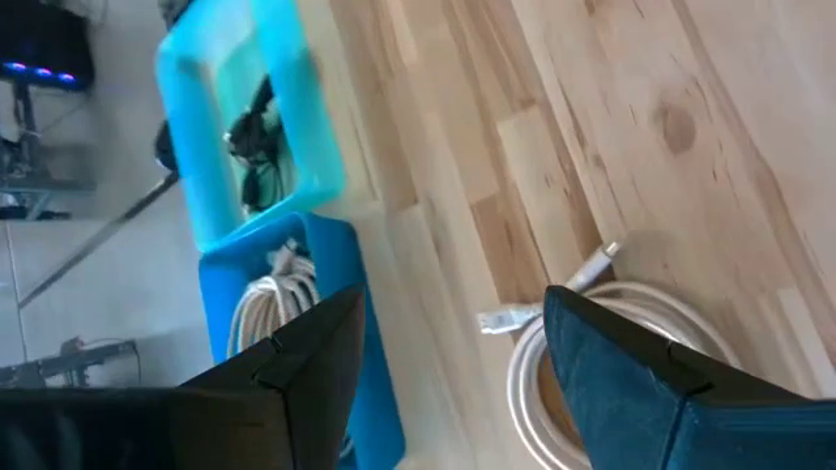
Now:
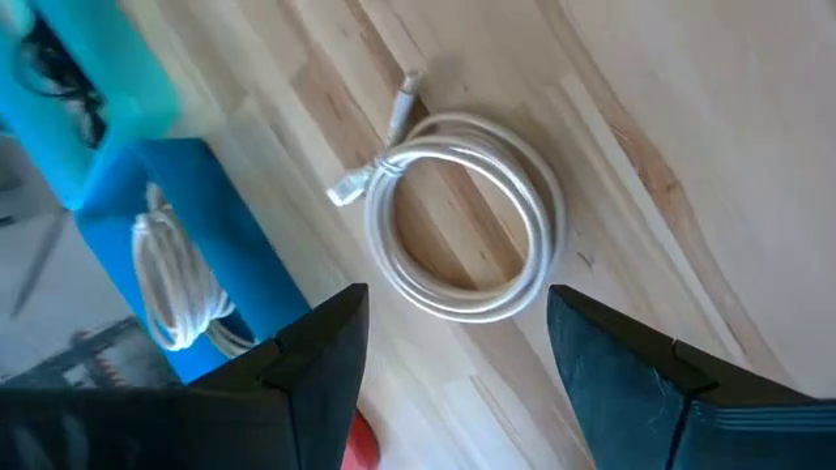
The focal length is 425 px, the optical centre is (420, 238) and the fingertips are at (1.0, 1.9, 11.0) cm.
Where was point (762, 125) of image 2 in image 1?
out of view
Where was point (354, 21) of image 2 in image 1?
[562, 176]
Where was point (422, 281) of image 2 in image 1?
[557, 442]
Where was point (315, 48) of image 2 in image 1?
[510, 186]
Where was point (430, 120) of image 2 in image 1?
[616, 285]
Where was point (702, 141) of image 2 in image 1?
out of view
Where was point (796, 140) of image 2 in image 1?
out of view
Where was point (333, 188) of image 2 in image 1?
[486, 315]
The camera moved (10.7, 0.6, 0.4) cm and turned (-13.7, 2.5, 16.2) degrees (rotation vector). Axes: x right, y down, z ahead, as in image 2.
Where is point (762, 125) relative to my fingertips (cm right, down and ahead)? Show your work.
Match in image 1: out of view, so can't triangulate
Estimated depth ≈ 20.1 cm
Right of the camera ≈ 16.4 cm
Down from the camera ≈ -5.4 cm
From the fingertips = (right, down, depth) - fingertips = (16.4, -5.4, 20.1) - (1.0, 1.9, 11.0) = (15.4, -7.3, 9.1) cm
Would the fingertips close on that exact spot? no
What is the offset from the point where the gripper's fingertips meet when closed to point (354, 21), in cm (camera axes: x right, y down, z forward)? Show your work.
Match in image 1: (562, 176)
Lens distortion: small
Without the rotation = (562, 176) rotated by (13.7, -2.5, -16.2) degrees = (513, 31)
Shift in x = 513 - 354 = 159 px
Pixels from centre = 513 - 420 = 93 px
Depth = (focal length · move right - pixels from centre · move ahead) / shift = (425 · 10.7 - 93 · 0.4) / 159 = (4547.5 - 37.2) / 159 = 4510.3 / 159 = 28.4 cm
Right of the camera ≈ -4.5 cm
Down from the camera ≈ -14.7 cm
From the fingertips = (right, down, depth) - fingertips = (-4.5, -14.7, 28.4) - (1.0, 1.9, 11.0) = (-5.5, -16.6, 17.4) cm
Would the fingertips close on that exact spot? no
